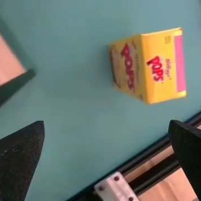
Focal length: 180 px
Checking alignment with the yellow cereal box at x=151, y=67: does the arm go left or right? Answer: Right.
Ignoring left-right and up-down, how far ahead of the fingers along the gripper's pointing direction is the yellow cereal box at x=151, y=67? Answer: 7.7 centimeters.
